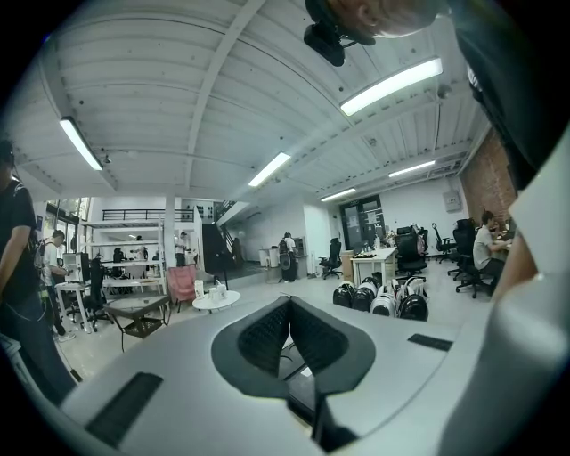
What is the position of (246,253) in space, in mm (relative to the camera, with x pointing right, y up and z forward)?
(-2014, -1165, 6331)

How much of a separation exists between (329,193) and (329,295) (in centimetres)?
318.6

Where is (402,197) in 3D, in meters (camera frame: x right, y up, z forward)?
(4.172, 1.178, 4.015)

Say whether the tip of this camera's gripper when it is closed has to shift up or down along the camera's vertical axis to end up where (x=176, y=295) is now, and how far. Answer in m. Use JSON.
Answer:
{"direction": "down", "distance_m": 1.305}

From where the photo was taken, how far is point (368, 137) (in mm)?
2052

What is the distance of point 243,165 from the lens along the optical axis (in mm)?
2639

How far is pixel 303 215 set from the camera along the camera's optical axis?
4.24m

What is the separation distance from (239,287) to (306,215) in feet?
9.79

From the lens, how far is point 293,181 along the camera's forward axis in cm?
359.3

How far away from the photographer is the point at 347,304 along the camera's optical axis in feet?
5.87

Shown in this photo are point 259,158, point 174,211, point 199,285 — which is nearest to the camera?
point 199,285

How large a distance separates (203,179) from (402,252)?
4907 mm

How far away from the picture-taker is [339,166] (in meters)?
3.15

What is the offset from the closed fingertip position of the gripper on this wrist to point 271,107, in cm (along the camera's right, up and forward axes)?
(-22.7, 165.8, 130.0)

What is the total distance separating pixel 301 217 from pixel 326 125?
2.82 m

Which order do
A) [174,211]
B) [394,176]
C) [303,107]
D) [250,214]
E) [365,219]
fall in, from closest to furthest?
1. [303,107]
2. [174,211]
3. [394,176]
4. [365,219]
5. [250,214]

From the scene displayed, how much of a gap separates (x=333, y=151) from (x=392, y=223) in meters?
3.89

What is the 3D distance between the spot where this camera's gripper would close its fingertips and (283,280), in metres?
4.16

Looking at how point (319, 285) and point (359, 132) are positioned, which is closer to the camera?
point (359, 132)

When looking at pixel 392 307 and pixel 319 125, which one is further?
pixel 319 125

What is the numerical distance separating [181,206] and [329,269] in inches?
326.88

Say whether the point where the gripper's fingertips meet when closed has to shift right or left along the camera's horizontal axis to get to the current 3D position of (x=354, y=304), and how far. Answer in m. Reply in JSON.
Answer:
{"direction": "right", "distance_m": 0.968}

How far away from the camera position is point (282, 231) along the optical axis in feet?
15.76

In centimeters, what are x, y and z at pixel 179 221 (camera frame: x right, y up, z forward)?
(-610.4, 45.6, 642.3)

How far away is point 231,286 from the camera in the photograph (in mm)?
3380

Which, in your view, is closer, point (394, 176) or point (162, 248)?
point (162, 248)

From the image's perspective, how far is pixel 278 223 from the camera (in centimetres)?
492.2
